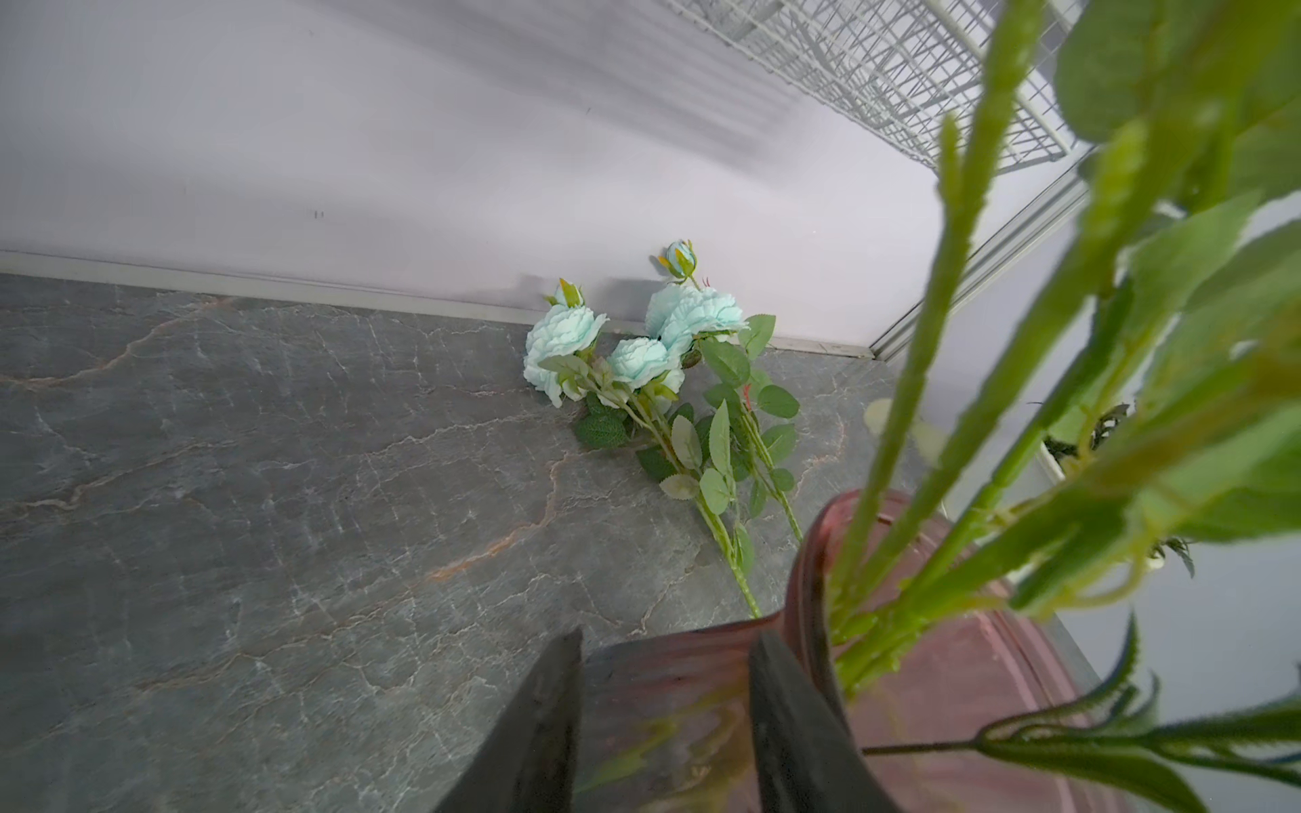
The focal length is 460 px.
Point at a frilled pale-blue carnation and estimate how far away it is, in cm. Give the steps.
Position in the image: (707, 309)
Endpoints: (659, 333), (735, 299)
Span in pixels = √((735 − 659)² + (333 − 299)²) = 83 px
Physical span ≈ 7.2 cm
Depth = focal length × physical span ÷ span in pixels = 460 × 7.2 ÷ 83 = 39.9 cm
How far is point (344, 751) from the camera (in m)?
0.20
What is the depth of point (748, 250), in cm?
49.3
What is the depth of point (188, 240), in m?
0.29
